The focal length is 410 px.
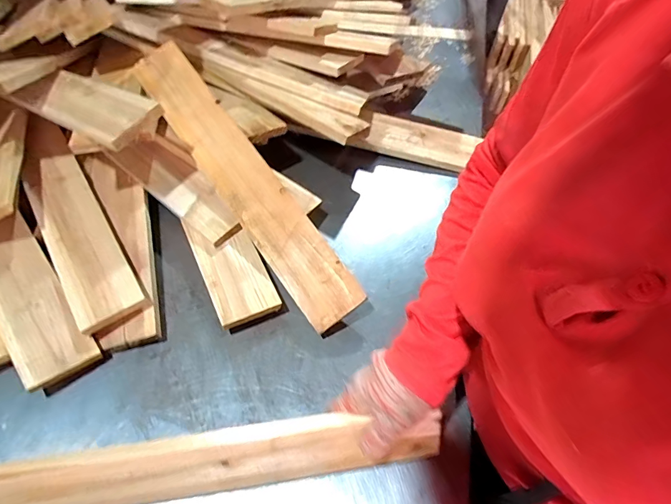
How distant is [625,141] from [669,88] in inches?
0.93

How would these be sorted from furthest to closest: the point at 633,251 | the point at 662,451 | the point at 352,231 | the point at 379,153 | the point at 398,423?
1. the point at 379,153
2. the point at 352,231
3. the point at 398,423
4. the point at 633,251
5. the point at 662,451

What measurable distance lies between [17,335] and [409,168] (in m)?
0.60

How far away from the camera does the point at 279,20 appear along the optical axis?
0.68 meters

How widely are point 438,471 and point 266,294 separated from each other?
0.29 m

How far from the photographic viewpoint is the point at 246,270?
55.5cm

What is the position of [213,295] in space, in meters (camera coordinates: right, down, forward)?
(-0.158, 0.056, 0.529)

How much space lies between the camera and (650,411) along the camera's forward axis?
158mm

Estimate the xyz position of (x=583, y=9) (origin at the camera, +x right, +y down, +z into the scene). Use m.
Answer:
(0.135, -0.133, 0.223)

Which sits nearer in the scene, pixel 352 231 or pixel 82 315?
pixel 82 315

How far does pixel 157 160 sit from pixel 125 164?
0.155 ft

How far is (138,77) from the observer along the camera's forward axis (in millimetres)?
629

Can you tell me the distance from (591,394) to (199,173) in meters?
0.57

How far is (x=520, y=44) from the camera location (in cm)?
111.6

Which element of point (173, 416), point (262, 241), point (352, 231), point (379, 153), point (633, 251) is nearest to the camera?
point (633, 251)

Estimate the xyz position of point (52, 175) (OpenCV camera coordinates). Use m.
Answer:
(-0.429, -0.116, 0.618)

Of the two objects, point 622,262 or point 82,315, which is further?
point 82,315

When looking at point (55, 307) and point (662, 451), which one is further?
point (55, 307)

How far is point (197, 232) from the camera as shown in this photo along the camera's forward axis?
1.884ft

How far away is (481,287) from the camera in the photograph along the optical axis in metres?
0.25

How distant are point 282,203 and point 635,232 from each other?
44.3cm

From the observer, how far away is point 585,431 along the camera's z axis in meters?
0.18

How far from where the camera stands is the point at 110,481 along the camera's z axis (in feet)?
1.29
